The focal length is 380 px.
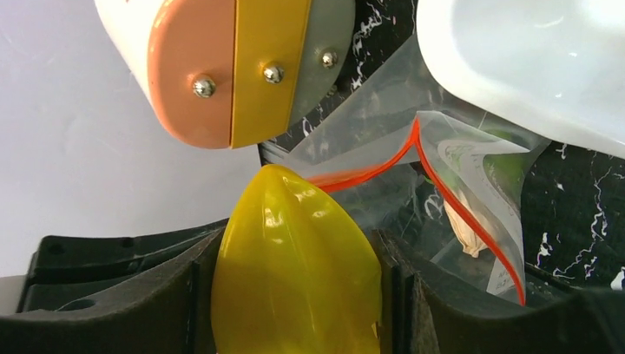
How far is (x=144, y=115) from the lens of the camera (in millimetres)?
638

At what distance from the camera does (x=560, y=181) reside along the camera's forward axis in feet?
1.08

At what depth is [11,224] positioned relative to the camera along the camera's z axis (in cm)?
57.4

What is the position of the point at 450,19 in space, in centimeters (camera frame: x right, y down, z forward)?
(7.7, -8.8, 21.0)

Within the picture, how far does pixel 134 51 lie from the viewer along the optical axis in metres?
0.35

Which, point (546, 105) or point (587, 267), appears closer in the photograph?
point (546, 105)

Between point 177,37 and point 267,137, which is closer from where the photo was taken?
point 177,37

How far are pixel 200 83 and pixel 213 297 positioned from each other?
0.930 ft

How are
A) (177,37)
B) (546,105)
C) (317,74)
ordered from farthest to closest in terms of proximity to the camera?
(317,74)
(177,37)
(546,105)

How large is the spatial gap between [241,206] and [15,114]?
0.58 metres

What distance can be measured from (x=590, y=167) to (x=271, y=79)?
0.991 feet

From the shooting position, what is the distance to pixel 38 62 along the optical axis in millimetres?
530

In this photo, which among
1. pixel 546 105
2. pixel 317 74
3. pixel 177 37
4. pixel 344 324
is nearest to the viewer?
pixel 344 324

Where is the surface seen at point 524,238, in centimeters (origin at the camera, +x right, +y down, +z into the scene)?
(21.8, 6.3, 37.6)

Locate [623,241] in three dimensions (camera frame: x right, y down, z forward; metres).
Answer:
(0.261, 0.054, 0.302)

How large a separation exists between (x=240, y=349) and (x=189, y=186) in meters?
0.65

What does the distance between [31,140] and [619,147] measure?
2.207ft

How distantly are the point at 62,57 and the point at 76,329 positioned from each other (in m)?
0.62

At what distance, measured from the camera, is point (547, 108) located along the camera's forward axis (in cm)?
19.4

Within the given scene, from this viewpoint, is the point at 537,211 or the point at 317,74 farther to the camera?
the point at 317,74

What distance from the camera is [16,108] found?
1.751 ft

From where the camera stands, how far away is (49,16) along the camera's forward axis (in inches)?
20.51

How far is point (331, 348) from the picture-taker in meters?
0.12
